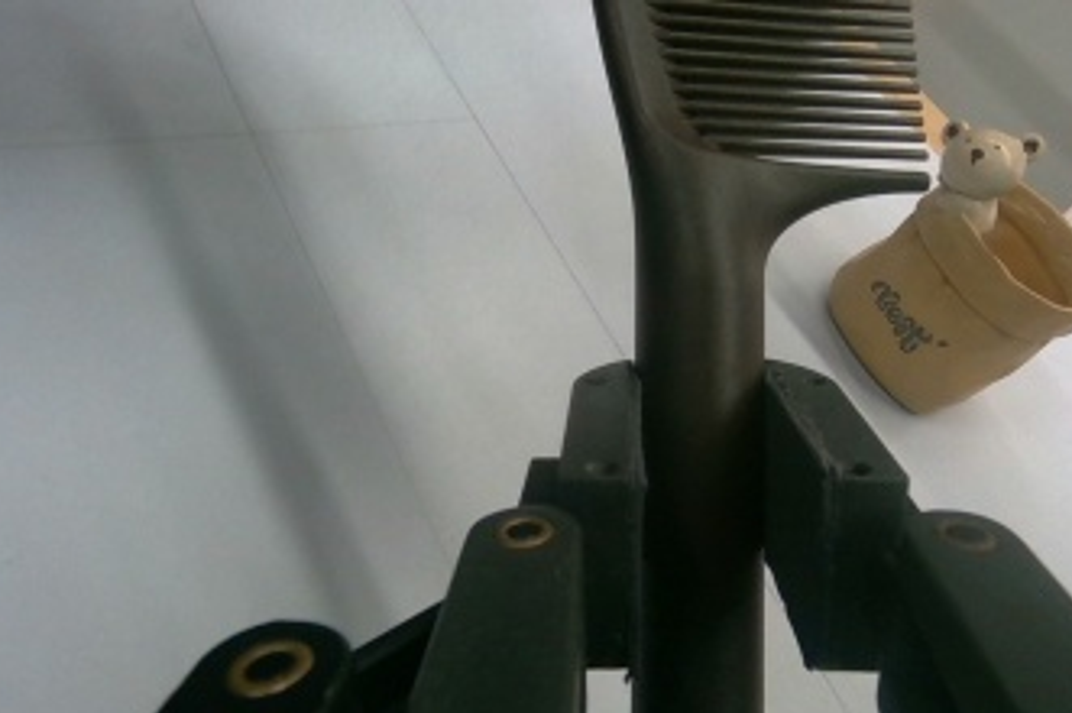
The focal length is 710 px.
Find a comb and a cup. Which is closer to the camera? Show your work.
Comb: pixel (694, 244), depth ≈ 8.6 cm
Cup: pixel (960, 309), depth ≈ 26.6 cm
Depths: 8.6 < 26.6
Closer: comb
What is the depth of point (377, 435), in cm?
21.6
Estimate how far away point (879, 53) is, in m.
0.097
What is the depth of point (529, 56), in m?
0.354
